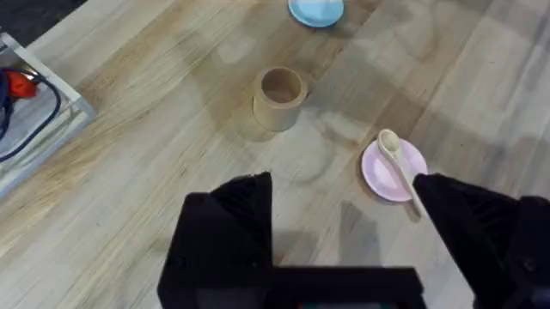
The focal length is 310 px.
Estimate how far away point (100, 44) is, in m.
0.402
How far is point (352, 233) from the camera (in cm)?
35.0
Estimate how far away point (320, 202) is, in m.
0.359
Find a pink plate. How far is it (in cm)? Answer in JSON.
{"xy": [381, 176], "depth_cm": 37.2}
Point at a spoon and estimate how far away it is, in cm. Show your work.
Pixel: (388, 138)
Edges: (382, 129), (422, 216)
Size in the image = √((422 - 382)² + (216 - 129)²) = 96 px
Real size ≈ 11.0 cm
Distance from the camera = focal length · real size / size in the image = 310 · 11.0 / 96 = 35.5 cm
